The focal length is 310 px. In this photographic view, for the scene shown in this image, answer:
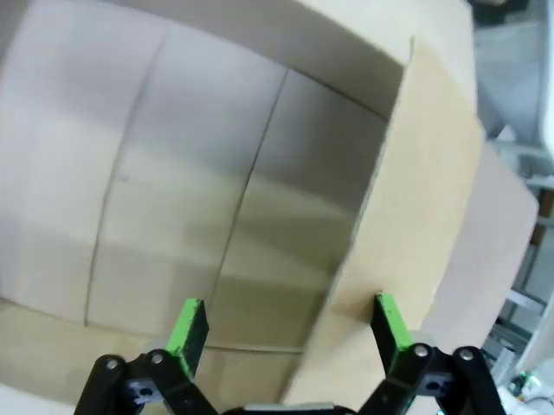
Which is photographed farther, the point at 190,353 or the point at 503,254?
the point at 503,254

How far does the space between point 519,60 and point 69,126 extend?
62.77 inches

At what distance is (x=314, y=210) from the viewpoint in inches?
10.65

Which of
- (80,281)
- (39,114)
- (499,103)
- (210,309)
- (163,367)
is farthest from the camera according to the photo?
(499,103)

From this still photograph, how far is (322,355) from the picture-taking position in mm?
136

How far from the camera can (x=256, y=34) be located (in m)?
0.185

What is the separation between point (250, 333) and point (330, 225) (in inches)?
4.87

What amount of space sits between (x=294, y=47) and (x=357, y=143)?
0.112 meters

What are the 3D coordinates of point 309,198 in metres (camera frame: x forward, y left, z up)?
(0.266, -0.027, 0.014)

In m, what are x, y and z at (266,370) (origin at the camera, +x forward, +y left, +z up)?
(0.288, 0.012, -0.156)

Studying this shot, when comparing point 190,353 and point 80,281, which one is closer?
point 190,353

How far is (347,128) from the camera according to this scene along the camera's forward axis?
265 millimetres

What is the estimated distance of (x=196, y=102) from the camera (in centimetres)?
21.7

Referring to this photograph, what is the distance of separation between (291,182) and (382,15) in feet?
0.486

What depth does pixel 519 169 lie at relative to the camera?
1402 millimetres

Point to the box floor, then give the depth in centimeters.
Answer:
[198, 207], 23.5 centimeters

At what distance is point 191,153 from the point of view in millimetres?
224

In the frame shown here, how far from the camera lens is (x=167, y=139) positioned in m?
0.216
